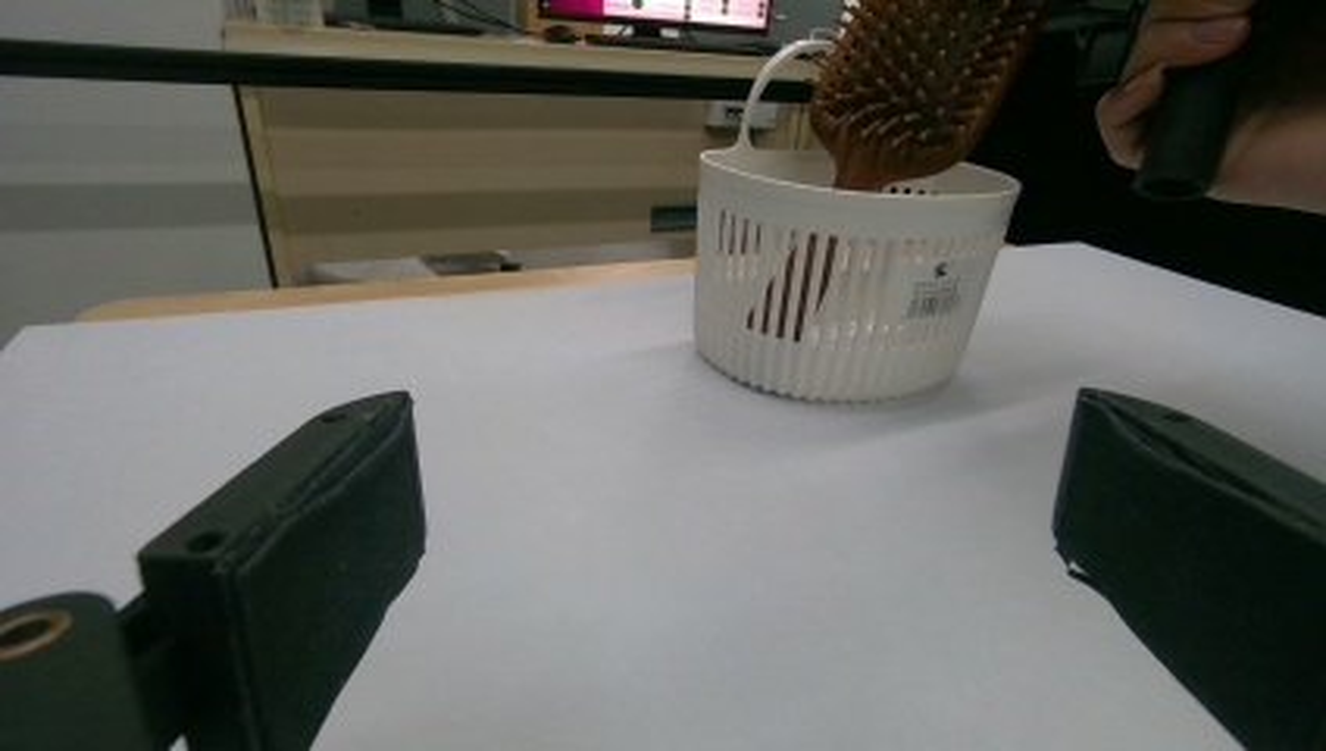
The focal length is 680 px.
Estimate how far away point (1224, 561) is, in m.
0.07
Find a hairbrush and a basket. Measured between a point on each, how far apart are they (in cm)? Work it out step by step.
Hairbrush: at (914, 79), depth ~ 30.8 cm
Basket: at (855, 276), depth ~ 29.3 cm
Offset across the image ~ 9.7 cm
Depth offset = 30.8 - 29.3 = 1.5 cm
Total distance = sqrt(offset across the image**2 + depth offset**2) = sqrt(9.7**2 + 1.5**2) = 9.8 cm
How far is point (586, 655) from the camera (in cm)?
18.6
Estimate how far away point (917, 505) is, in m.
0.26
